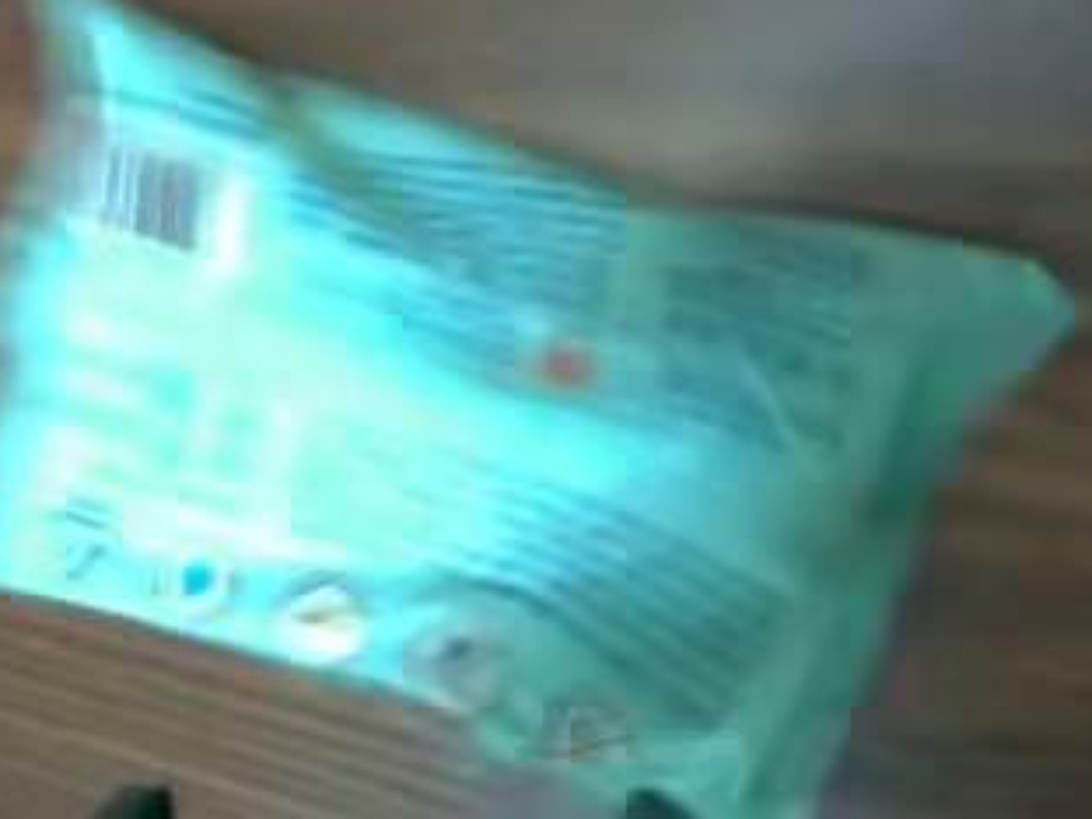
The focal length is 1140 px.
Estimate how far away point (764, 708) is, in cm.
15.0
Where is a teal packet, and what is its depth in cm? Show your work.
Pixel: (456, 442)
Opposite edges: (394, 697), (550, 159)
Apparent size = sqrt((550 - 394)**2 + (697 - 159)**2) = 560 px
Actual size ~ 8.1 cm
Distance = focal length * actual size / apparent size = 1140 * 8.1 / 560 = 16.5 cm
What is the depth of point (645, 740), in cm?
15.7
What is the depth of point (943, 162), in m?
0.131
